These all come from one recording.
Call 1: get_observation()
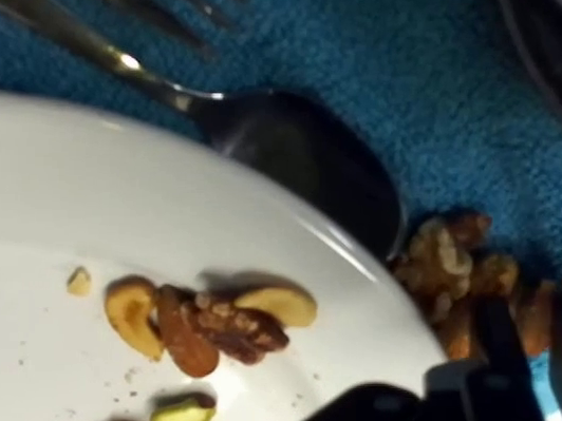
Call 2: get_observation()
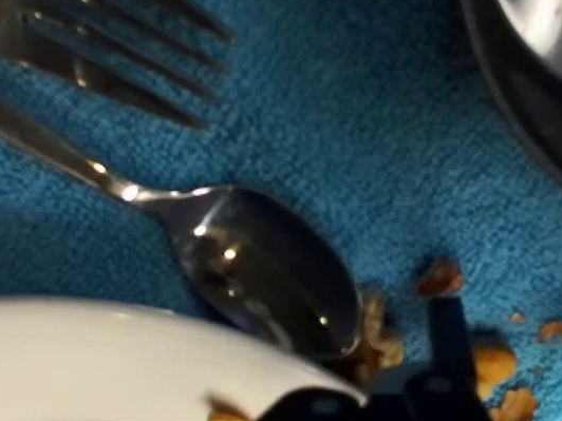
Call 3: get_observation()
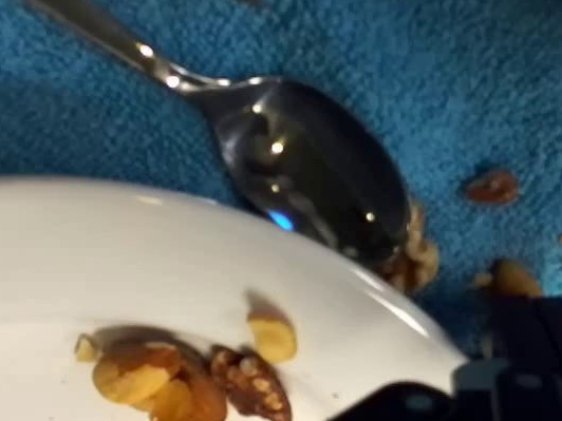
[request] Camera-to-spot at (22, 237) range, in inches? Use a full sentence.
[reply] Along the camera's viewing axis, the spot at (22, 237) is 6.4 inches out.
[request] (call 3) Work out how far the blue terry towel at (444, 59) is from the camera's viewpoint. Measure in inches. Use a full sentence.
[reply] The image puts the blue terry towel at (444, 59) at a depth of 6.2 inches.
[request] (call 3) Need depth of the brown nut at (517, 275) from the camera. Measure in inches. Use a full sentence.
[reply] The image puts the brown nut at (517, 275) at a depth of 6.8 inches.
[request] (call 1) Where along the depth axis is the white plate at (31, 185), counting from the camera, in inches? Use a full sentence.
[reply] The estimated depth of the white plate at (31, 185) from the camera is 6.4 inches.
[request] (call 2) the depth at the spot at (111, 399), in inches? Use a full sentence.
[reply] The z-distance from the camera to the spot at (111, 399) is 6.8 inches.
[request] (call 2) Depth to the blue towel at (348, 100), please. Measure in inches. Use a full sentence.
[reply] From where the picture was taken, the blue towel at (348, 100) is about 6.3 inches away.
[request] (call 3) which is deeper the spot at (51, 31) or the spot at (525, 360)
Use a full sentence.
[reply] Depth comparison of the spot at (51, 31) and the spot at (525, 360): the farther is the spot at (51, 31).
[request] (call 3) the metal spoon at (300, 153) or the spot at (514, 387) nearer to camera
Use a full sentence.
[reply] Comparing how far the metal spoon at (300, 153) and the spot at (514, 387) are from the camera, the nearer is the spot at (514, 387).
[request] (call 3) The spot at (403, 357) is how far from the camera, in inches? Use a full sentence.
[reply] The depth of the spot at (403, 357) is 6.6 inches.
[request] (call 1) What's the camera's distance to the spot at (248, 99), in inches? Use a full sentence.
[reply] Measured from the camera, the spot at (248, 99) is 6.6 inches away.
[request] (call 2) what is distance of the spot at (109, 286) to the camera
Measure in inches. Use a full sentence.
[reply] The distance from the camera to the spot at (109, 286) comes out to 7.1 inches.
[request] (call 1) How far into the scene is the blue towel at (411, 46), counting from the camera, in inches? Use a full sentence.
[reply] The depth at the blue towel at (411, 46) is 6.3 inches.
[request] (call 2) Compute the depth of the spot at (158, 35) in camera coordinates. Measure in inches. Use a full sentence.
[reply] The camera is separated from the spot at (158, 35) by 6.2 inches.
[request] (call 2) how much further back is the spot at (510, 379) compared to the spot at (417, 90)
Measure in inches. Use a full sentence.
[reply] Along the optical axis, the spot at (510, 379) is offset behind the spot at (417, 90) by 0.9 inches.
